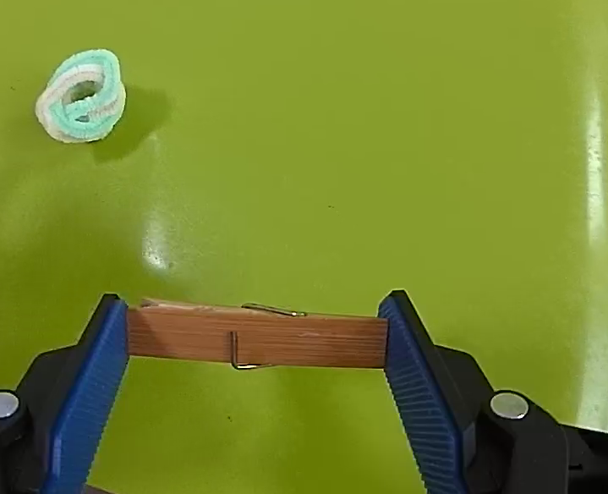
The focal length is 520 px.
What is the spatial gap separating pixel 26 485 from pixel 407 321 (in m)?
0.079

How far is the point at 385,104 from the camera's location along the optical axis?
217 mm

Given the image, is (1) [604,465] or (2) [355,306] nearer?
(1) [604,465]

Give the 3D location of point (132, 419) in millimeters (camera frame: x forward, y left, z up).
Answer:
(198, 68, -73)

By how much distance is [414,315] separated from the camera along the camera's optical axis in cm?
11.3

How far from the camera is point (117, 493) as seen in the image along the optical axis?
0.192 m

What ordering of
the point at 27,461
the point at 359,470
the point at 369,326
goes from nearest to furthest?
the point at 27,461, the point at 369,326, the point at 359,470

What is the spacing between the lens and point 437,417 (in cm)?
8.2

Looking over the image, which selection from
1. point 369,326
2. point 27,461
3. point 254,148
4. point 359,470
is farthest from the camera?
point 254,148

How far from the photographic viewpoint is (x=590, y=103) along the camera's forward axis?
215mm

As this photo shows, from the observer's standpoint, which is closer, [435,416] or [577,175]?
[435,416]

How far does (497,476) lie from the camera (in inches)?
2.74

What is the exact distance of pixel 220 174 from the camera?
0.215 m

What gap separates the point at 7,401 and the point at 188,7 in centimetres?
21.5

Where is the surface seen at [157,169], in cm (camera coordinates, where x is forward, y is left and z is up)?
(21.7, 6.3, 3.3)

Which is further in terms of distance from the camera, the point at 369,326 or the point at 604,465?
the point at 369,326

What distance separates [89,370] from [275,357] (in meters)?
0.047

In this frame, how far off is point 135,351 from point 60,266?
0.114 meters

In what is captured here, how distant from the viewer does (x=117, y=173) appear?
0.218 meters

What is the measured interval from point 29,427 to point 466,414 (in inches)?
2.75

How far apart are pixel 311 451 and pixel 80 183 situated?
0.152 m

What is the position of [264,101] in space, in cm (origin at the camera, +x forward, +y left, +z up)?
(22.0, 1.7, 6.3)

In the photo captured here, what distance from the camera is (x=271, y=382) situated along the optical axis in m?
0.198
